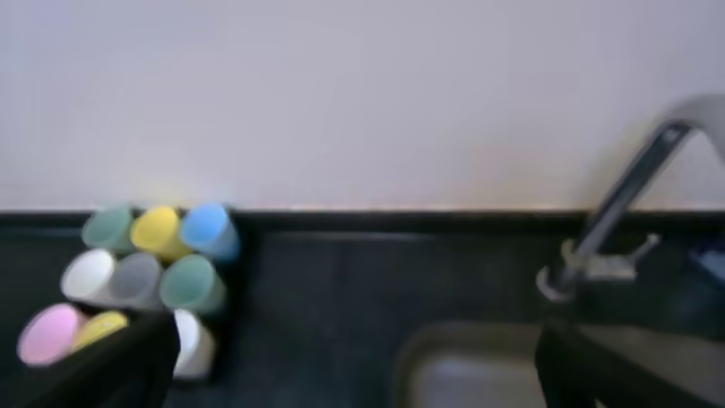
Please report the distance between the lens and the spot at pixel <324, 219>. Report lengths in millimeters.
582
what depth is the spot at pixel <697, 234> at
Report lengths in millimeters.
509
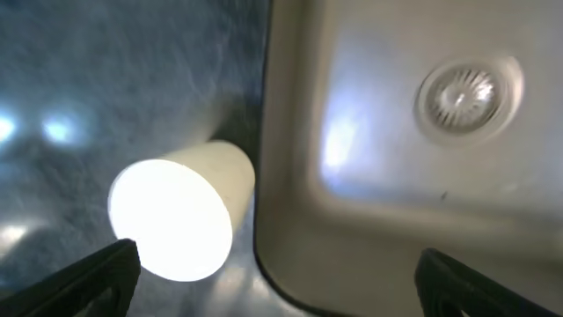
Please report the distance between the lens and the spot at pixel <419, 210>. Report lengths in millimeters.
218
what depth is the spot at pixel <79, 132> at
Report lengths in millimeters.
248
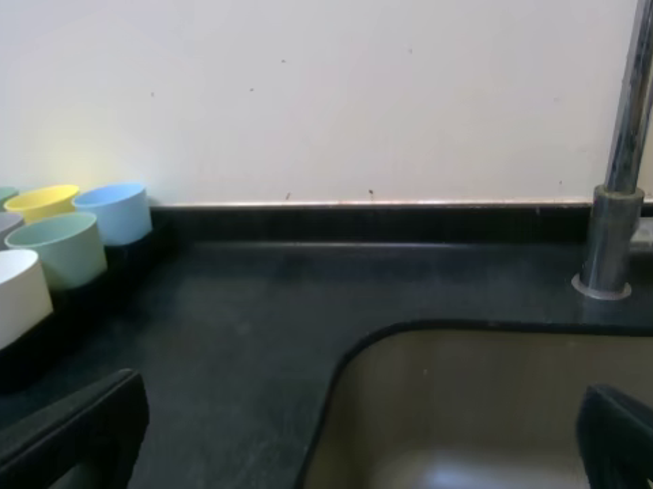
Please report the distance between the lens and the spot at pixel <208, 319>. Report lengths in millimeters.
420
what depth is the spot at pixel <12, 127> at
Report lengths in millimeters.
580
